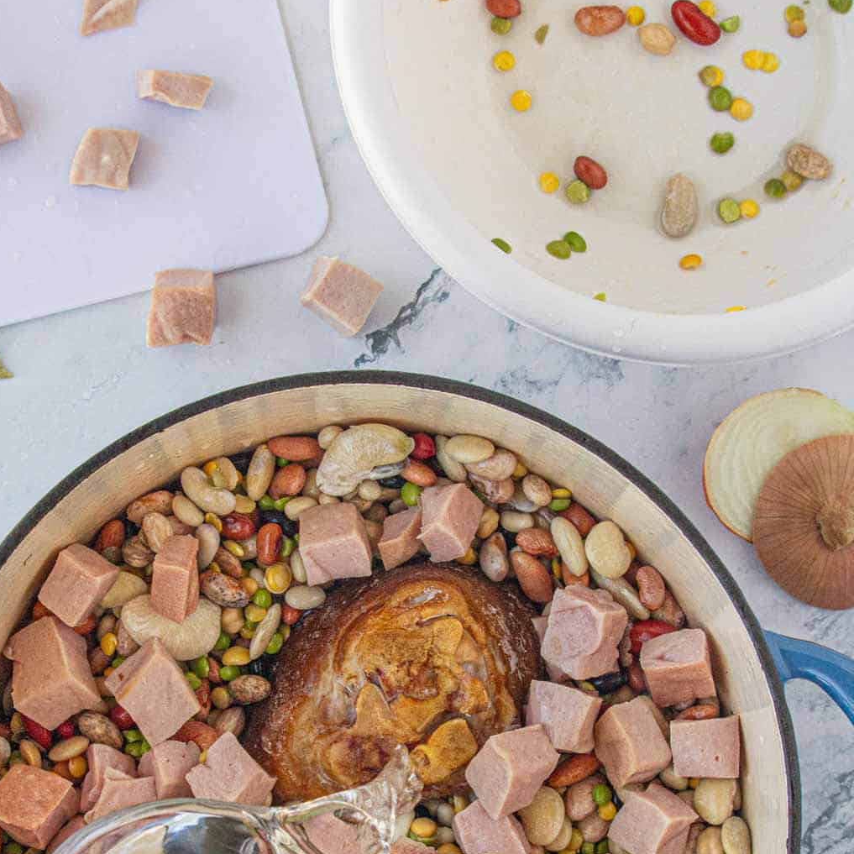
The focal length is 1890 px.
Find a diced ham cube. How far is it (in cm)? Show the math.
Pixel: (50, 673)
Edge pixels: (35, 620), (63, 720)
Apparent size = √((63 - 35)² + (720 - 620)²) = 104 px
True size ≈ 3.2 cm
Depth = focal length × true size / apparent size = 1890 × 3.2 / 104 = 58.2 cm
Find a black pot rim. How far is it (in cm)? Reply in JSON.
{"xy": [526, 414], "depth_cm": 54.9}
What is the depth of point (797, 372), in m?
0.599
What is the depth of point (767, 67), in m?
0.585
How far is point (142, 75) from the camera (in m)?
0.585
